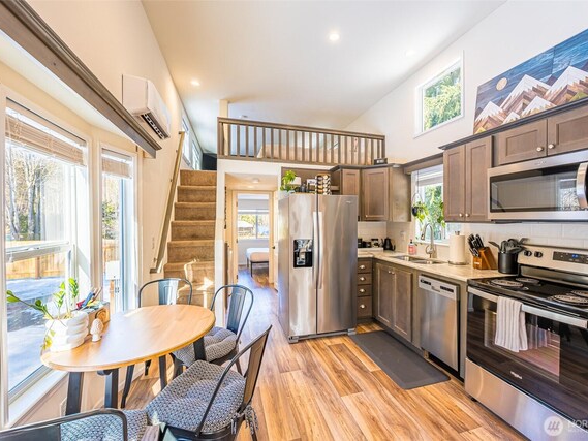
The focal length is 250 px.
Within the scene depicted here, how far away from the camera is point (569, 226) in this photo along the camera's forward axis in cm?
190

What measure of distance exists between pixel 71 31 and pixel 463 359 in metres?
3.73

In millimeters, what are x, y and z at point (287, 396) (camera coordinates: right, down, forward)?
(-43, 1514, 2184)

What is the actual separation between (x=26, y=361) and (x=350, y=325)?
9.89 feet

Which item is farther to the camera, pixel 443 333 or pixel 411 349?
pixel 411 349

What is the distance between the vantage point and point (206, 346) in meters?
2.01

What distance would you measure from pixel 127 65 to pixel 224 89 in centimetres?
243

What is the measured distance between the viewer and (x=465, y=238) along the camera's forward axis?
2.79 m

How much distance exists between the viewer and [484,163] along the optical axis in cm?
225

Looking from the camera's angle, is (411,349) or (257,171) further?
(257,171)

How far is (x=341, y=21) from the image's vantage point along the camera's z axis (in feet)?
9.42

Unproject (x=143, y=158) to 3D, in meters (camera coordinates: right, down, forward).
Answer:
(-1.63, -0.67, 2.85)

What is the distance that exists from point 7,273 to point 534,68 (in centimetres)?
418

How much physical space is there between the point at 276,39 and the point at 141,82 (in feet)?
5.94

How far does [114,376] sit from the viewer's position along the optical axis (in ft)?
5.04

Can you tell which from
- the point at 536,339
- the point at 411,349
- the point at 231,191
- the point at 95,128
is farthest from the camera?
the point at 231,191

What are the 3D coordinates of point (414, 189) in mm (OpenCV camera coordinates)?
(1876, -478, 3785)

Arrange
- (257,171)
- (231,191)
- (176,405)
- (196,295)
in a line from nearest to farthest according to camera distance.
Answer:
1. (176,405)
2. (196,295)
3. (257,171)
4. (231,191)

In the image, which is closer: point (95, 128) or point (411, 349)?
point (95, 128)

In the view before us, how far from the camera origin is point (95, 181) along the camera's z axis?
83.5 inches

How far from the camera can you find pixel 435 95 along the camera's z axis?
11.5 ft

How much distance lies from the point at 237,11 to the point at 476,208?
3283mm

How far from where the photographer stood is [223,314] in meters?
4.02
